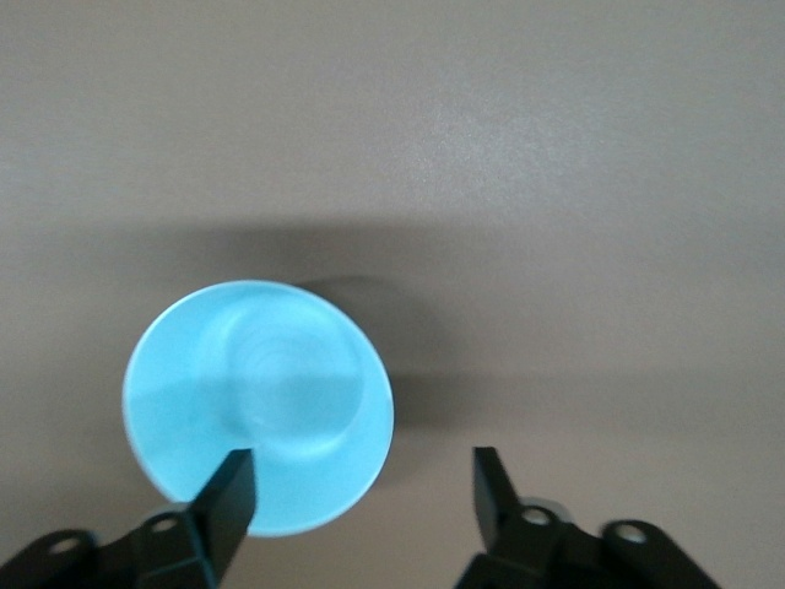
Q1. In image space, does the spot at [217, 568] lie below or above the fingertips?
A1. below

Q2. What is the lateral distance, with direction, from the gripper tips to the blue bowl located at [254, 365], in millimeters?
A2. left by 64

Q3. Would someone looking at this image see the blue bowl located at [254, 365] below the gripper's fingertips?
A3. no

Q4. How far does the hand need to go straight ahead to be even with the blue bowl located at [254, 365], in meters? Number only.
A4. 0.092

